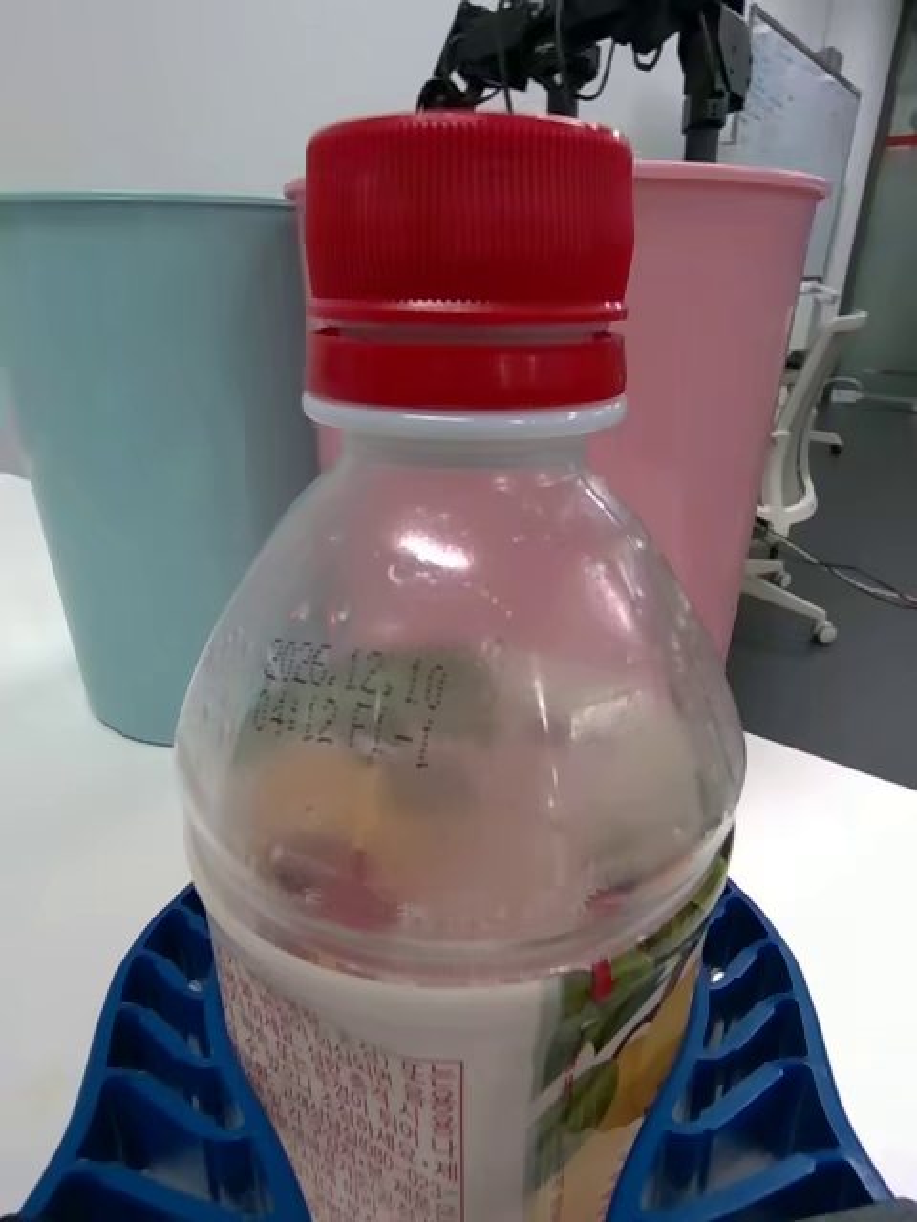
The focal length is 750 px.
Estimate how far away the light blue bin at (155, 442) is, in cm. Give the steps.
True size: about 22.1 cm
Edges: (158, 195), (158, 745)
Size in pixels = 745 - 195 = 550 px
Depth = focal length * true size / size in pixels = 750 * 22.1 / 550 = 30.1 cm
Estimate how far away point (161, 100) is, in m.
1.374
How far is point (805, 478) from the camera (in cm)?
222.9
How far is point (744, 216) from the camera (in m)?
0.174
